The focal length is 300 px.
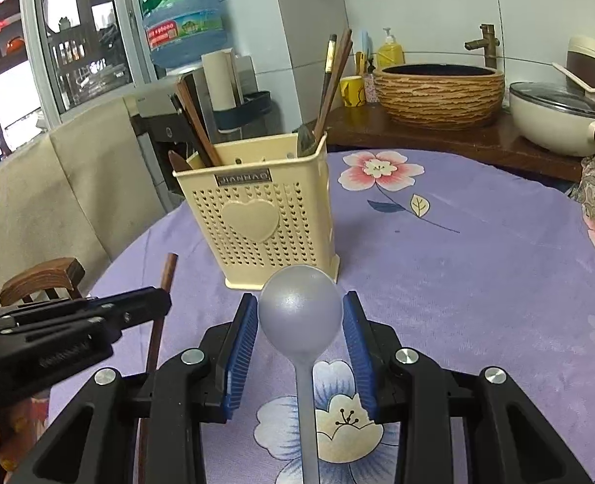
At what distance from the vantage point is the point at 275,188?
0.252 metres

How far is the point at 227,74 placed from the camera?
69.2cm

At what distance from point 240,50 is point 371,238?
832 millimetres

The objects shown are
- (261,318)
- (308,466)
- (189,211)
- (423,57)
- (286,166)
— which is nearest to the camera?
(308,466)

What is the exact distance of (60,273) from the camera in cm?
43.4

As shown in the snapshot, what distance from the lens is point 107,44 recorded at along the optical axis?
789mm

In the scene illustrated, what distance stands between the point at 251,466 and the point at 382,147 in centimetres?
70.9

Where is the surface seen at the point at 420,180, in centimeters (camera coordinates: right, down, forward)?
(20.6, -10.1, 46.8)

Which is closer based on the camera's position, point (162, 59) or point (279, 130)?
point (162, 59)

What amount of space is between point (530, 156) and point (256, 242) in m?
0.595

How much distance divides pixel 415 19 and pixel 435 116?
0.517m

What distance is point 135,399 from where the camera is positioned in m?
0.067

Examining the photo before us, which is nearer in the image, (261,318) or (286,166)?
(261,318)

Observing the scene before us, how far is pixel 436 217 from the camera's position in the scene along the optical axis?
0.385 metres

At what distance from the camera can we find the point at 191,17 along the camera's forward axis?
0.652 metres

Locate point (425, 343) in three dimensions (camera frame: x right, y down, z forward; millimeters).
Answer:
(114, 92, 243)

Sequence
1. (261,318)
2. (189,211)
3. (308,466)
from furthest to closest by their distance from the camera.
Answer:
1. (189,211)
2. (261,318)
3. (308,466)

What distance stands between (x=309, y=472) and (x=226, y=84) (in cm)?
81.9

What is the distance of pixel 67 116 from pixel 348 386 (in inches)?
42.69

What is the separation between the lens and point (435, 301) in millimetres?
276

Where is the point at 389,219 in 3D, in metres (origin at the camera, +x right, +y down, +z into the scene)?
(0.127, -0.031, 0.404)

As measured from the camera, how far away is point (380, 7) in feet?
2.714

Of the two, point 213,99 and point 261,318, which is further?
point 213,99
